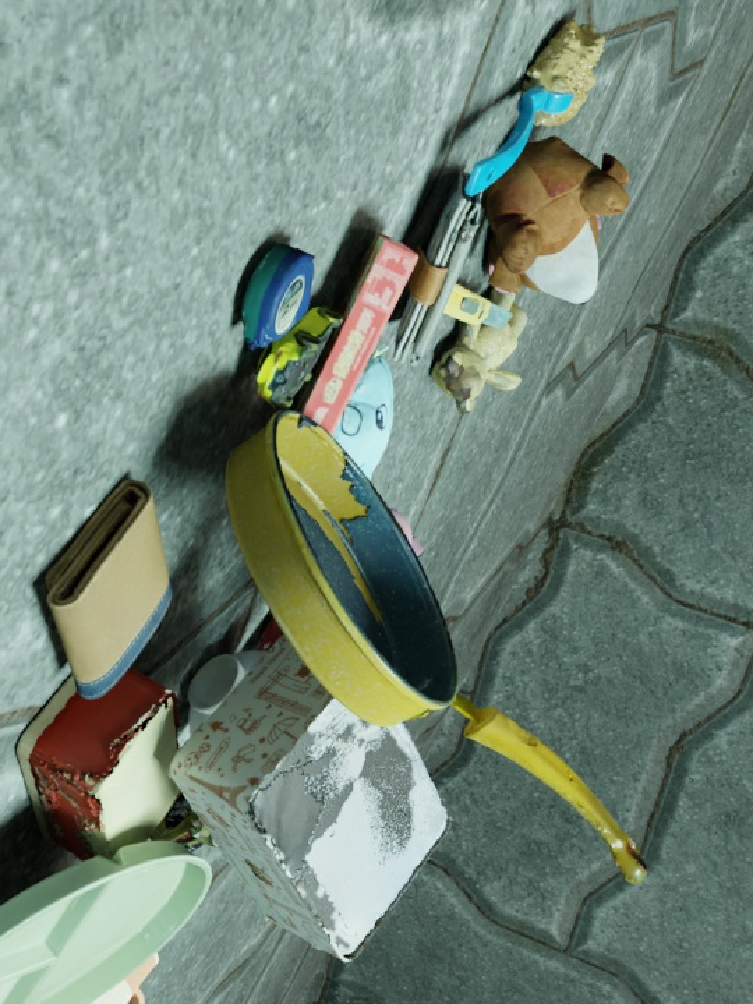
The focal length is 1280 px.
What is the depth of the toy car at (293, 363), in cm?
79.0
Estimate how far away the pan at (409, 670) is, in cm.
76.2
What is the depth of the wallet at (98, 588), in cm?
71.8
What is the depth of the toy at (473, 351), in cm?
122.4
